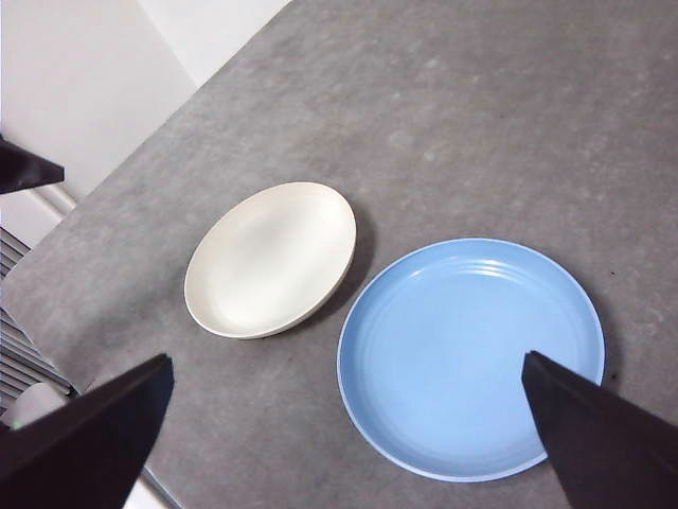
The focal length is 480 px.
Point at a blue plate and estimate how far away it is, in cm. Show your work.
Pixel: (439, 333)
Edges: (391, 460), (540, 254)
Apparent size = sqrt((540 - 391)^2 + (460 - 254)^2) = 254 px
Actual size ≈ 19.7 cm
Distance from the camera = focal length * actual size / apparent size = 480 * 19.7 / 254 = 37.2 cm
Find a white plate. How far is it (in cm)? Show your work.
Pixel: (271, 260)
Edges: (204, 328), (338, 194)
Apparent size = sqrt((338 - 204)^2 + (328 - 194)^2) = 190 px
Actual size ≈ 19.7 cm
Distance from the camera = focal length * actual size / apparent size = 480 * 19.7 / 190 = 49.8 cm
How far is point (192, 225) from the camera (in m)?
0.621
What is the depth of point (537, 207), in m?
0.443
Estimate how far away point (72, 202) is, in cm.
137.2
